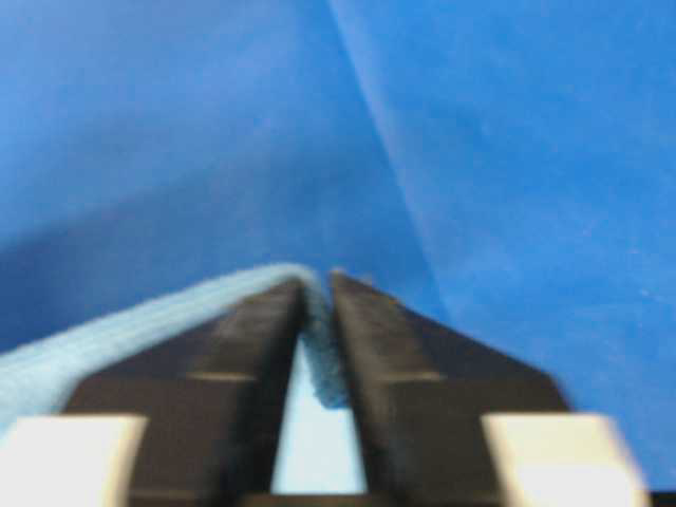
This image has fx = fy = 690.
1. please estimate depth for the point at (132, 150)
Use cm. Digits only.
26.3
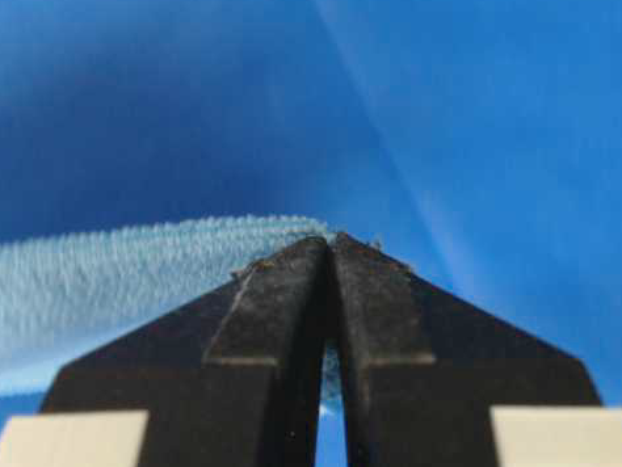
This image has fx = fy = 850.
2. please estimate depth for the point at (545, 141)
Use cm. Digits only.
33.5
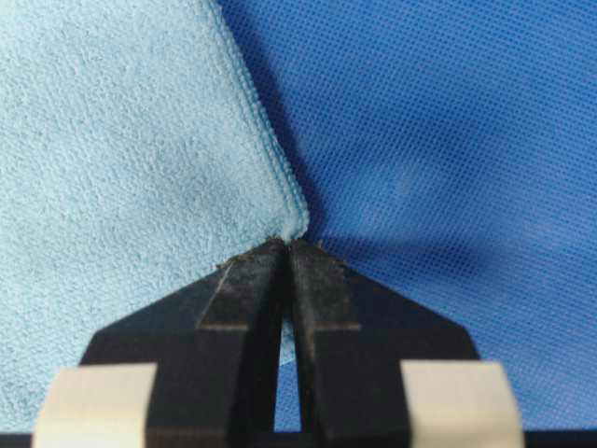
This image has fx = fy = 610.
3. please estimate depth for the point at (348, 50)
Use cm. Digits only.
13.5
